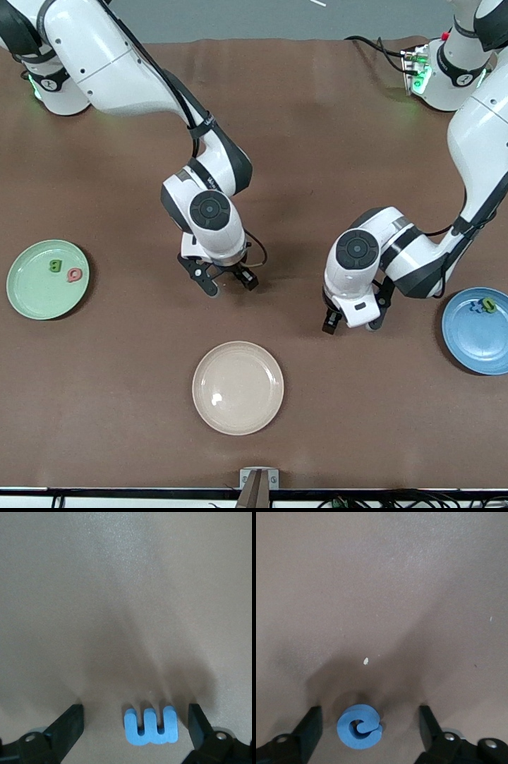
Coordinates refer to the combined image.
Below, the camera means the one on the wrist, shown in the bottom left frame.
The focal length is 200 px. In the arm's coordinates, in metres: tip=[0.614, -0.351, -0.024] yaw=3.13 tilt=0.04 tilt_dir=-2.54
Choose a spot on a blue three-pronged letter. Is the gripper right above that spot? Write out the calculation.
Blue three-pronged letter: pixel (151, 726)
Spot straight below the gripper: (135, 717)
Error right in the image ≈ 0.011 m
Error up in the image ≈ 0.004 m
Image right, in the arm's axes = (cos(yaw), sin(yaw)) = (cos(3.13), sin(3.13)) = (-1.000, 0.012)
Image up, in the arm's axes = (-sin(yaw), cos(yaw)) = (-0.012, -1.000)
Move = error right × image right + error up × image up = 0.011 × (-1.000, 0.012) + 0.004 × (-0.012, -1.000) = (-0.011, -0.004) m
Target = tip + move = (0.614, -0.351) + (-0.011, -0.004) = (0.603, -0.355) m
Length of the move = √((-0.011)² + (-0.004)²) = 0.012 m
Lined up (within 0.02 m)? 0.012 < 0.02, so yes
